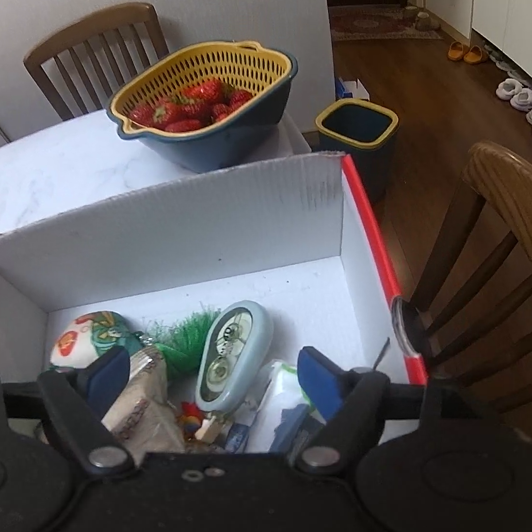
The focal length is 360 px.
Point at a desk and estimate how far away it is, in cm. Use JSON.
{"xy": [29, 171], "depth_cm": 47.9}
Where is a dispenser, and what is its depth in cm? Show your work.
Pixel: (233, 355)
Edge pixels: (208, 413), (254, 301)
Size in pixels = √((254 - 208)² + (413 - 301)²) = 121 px
Real size ≈ 8.0 cm
Depth = focal length × real size / size in pixels = 360 × 8.0 / 121 = 23.8 cm
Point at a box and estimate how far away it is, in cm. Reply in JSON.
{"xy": [175, 239], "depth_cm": 25.3}
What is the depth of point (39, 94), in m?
1.11
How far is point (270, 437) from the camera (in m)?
0.18
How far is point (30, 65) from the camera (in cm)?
90.1
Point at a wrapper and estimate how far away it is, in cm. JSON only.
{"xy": [286, 384], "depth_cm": 19.4}
